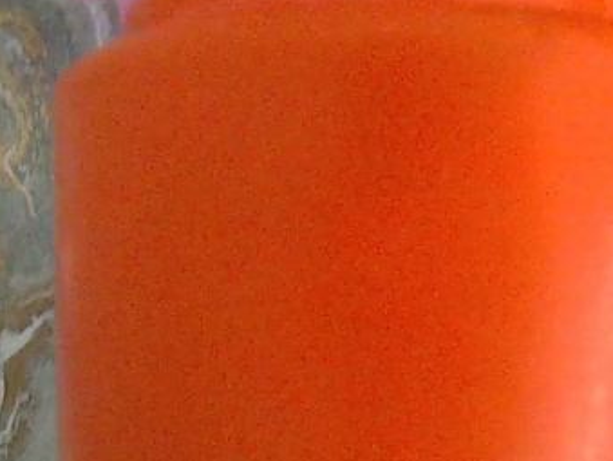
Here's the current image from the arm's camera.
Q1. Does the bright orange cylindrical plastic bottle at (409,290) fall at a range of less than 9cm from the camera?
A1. Yes.

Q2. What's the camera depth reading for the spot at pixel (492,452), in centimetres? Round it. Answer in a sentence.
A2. Its depth is about 4cm.

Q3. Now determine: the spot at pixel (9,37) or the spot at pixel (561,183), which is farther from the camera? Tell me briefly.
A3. The spot at pixel (9,37).

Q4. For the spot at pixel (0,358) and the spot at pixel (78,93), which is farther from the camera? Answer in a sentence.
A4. The spot at pixel (0,358) is further away.

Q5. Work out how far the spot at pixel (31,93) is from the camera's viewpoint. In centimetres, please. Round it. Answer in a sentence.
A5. I'd say 11cm.

